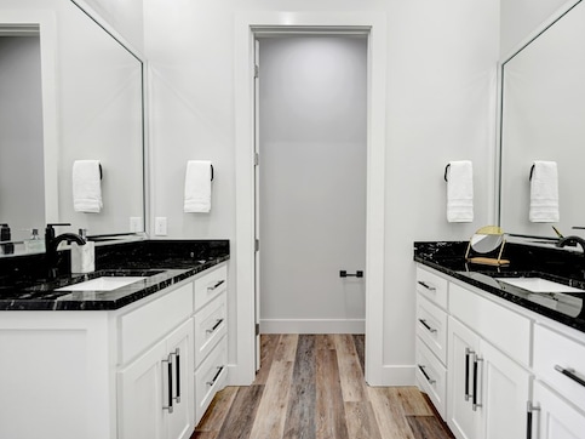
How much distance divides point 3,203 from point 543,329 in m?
1.86

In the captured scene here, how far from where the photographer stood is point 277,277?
11.3 ft

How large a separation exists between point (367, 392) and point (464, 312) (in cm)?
100

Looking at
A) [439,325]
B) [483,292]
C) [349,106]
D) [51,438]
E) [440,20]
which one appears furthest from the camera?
[349,106]

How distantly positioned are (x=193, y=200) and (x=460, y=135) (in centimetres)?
175

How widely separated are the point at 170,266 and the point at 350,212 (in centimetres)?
185

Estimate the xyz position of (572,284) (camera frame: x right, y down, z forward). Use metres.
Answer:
(1.18, 0.27, 1.49)

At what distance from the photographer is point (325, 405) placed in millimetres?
2148

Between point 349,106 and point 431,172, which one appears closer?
point 431,172

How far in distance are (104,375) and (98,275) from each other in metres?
0.72

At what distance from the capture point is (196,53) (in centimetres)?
249

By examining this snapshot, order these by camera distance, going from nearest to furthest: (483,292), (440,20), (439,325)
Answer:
(483,292)
(439,325)
(440,20)

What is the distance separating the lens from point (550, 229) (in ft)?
6.08

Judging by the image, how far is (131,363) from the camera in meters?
1.25

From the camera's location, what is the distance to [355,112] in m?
3.39

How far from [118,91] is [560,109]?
2346 mm

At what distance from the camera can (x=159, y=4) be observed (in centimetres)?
250

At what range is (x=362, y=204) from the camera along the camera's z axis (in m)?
3.40

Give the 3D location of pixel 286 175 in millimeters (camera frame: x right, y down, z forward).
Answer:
(-42, -394, 3445)

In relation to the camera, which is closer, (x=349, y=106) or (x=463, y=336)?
(x=463, y=336)

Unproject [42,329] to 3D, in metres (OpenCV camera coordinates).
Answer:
(-0.72, 0.32, 1.17)

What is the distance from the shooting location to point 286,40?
3407 millimetres

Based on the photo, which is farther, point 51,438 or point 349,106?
point 349,106
